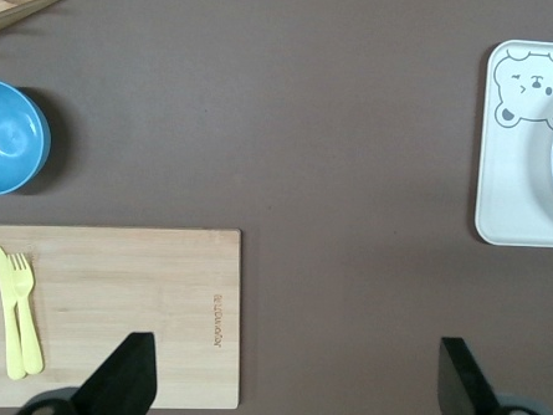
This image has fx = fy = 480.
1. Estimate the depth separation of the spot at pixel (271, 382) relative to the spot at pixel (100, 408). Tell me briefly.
Close to 54 centimetres.
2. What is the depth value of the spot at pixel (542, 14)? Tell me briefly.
The camera is 58 centimetres from the spot at pixel (542, 14).
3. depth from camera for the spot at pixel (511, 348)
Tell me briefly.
Estimated at 63 centimetres.
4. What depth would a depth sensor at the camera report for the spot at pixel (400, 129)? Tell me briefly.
Roughly 61 centimetres from the viewpoint.
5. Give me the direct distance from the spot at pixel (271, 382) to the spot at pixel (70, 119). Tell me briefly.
~43 centimetres
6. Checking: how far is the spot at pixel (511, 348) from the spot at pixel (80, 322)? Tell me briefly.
Just about 57 centimetres.
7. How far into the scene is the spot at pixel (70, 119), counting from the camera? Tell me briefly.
Roughly 63 centimetres from the viewpoint.
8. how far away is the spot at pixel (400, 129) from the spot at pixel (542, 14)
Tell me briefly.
My estimate is 24 centimetres.
